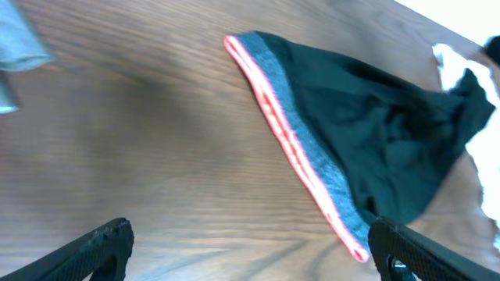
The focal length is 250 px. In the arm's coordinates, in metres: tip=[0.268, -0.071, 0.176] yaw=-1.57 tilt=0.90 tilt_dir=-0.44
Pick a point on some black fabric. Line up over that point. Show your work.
Black fabric: pixel (394, 129)
Where the gripper would land: (161, 228)
Offset right in the picture ~ 0.381 m
Offset up in the picture ~ 0.173 m
Picture right, in the arm's axes = (cos(yaw), sin(yaw)) = (cos(-1.57), sin(-1.57)) = (0.001, -1.000)
Picture up, in the arm's axes = (-sin(yaw), cos(yaw)) = (1.000, 0.001)
Move = offset right * picture right + offset up * picture up = 0.381 * (0.001, -1.000) + 0.173 * (1.000, 0.001) = (0.173, -0.381) m
New position = tip + move = (0.268, -0.071) + (0.173, -0.381) = (0.441, -0.452) m
Distance to move = sqrt(0.173**2 + (-0.381)**2) = 0.418 m
Lined up already (within 0.02 m)? 0.418 >= 0.02, so no
